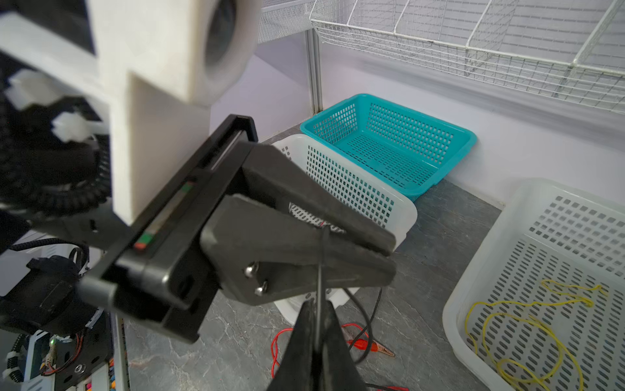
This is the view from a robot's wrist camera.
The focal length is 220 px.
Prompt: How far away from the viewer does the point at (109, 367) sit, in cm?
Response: 34.2 cm

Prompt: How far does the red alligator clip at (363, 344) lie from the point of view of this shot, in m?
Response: 0.331 m

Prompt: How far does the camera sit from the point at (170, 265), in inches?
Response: 2.8 in

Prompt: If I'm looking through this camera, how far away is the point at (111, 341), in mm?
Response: 364 mm

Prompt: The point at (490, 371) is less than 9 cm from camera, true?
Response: No

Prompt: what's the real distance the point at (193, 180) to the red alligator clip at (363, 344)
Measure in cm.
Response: 34.9 cm

